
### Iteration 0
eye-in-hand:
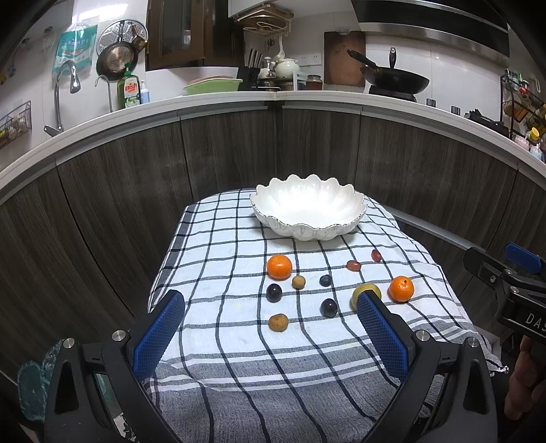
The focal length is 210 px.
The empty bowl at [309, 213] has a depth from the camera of 552 millimeters.
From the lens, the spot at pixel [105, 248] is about 487 millimeters away.

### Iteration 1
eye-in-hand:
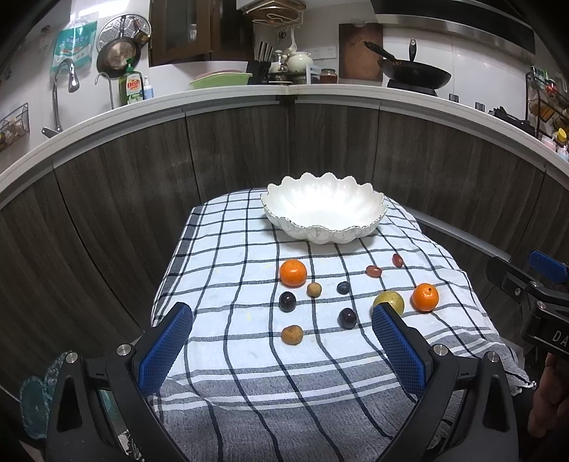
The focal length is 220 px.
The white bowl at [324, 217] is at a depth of 520 millimeters.
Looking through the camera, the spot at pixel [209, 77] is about 744 millimeters away.
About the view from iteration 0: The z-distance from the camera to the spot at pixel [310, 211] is 560 millimeters.
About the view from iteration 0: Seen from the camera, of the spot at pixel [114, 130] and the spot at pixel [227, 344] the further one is the spot at pixel [114, 130].
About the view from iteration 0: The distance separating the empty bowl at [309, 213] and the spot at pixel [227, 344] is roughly 394 millimeters.
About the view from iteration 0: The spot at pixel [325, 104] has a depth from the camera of 650 millimeters.
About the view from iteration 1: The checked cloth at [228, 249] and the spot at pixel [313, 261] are 174 millimeters apart.
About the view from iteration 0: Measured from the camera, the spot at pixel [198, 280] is 366 millimeters away.
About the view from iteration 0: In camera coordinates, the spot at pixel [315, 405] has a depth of 191 millimeters.
